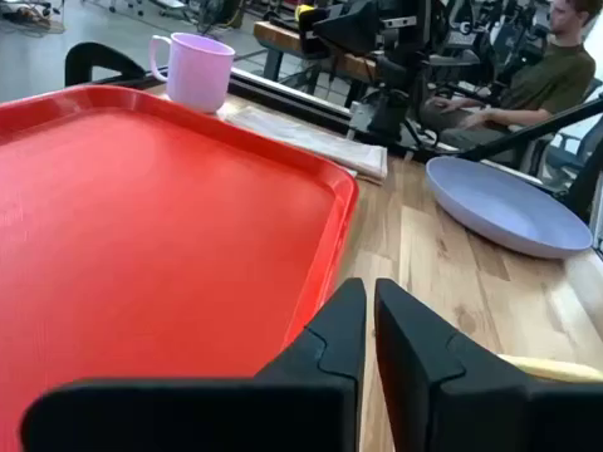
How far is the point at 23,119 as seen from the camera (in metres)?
0.432

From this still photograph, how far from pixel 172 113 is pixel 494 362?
0.547m

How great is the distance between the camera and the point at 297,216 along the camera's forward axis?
16.99 inches

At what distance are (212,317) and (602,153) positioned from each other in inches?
27.27

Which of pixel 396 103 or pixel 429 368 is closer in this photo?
pixel 429 368

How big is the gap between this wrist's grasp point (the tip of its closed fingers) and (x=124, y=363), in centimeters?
19.0

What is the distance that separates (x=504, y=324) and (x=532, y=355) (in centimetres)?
3.8

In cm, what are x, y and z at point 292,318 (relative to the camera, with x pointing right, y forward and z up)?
(-0.6, 30.6, -6.9)

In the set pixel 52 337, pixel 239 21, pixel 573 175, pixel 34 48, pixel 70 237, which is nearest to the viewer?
pixel 52 337

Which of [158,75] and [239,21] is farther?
[239,21]

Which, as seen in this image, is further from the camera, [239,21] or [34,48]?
[239,21]

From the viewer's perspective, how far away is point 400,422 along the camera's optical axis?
0.252ft

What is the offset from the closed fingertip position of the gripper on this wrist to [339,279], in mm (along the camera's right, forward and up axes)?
(15, 257, -28)

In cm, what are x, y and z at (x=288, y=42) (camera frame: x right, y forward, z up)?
(-5.1, 167.8, 75.3)

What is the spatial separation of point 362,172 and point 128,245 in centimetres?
34.2

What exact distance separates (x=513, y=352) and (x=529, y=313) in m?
0.079

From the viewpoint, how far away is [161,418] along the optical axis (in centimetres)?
3.6

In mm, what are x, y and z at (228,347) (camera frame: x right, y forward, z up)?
(-47, 270, -79)

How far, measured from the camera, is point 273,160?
0.535 metres

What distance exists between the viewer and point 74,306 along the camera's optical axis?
0.267 meters

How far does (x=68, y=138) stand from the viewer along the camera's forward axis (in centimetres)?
44.1

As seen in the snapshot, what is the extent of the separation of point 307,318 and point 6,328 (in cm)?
17.7

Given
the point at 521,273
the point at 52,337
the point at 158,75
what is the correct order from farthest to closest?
the point at 158,75 → the point at 521,273 → the point at 52,337

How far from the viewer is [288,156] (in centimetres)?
53.2

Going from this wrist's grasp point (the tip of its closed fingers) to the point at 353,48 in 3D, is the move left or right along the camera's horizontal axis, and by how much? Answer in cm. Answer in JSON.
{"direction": "right", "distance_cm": 4.7}

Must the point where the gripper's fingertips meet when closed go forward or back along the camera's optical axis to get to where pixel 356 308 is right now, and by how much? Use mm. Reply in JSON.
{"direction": "back", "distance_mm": 23}

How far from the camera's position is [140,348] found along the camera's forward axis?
25.4cm
